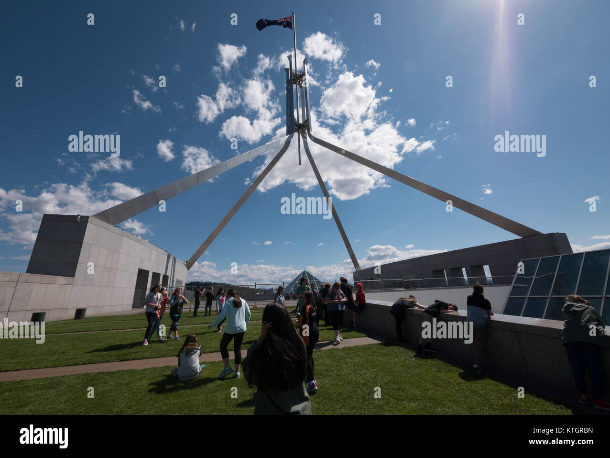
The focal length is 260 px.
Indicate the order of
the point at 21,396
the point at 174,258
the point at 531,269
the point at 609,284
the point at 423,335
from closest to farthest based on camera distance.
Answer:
the point at 21,396
the point at 423,335
the point at 609,284
the point at 531,269
the point at 174,258

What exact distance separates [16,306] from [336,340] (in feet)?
57.1

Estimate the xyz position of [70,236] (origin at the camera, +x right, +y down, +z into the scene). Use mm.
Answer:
(-15552, 485, 17644)

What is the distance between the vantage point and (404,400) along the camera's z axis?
14.3 feet

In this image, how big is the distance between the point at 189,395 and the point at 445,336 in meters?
6.22

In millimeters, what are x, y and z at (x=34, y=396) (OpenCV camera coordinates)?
(-4886, 3012, 4801)

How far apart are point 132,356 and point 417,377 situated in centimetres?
751

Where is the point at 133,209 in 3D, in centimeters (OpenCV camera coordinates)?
(-1395, -154, 2157)

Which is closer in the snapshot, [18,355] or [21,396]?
[21,396]

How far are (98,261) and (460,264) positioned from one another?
32.8 m

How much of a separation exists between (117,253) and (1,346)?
44.6ft

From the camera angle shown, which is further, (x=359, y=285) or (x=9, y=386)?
(x=359, y=285)

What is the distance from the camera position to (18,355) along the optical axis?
26.1ft

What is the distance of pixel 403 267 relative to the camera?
34929mm

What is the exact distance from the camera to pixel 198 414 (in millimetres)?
3929

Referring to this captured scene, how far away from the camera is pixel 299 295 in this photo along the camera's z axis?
9.20 meters

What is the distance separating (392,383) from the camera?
5.11m

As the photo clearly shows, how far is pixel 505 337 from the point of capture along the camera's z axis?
559 cm

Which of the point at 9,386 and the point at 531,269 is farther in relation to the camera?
the point at 531,269

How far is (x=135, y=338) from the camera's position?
10.0m

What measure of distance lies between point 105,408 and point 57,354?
5.53 meters

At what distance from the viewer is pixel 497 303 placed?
20061mm

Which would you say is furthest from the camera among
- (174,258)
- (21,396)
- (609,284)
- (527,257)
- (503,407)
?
(174,258)
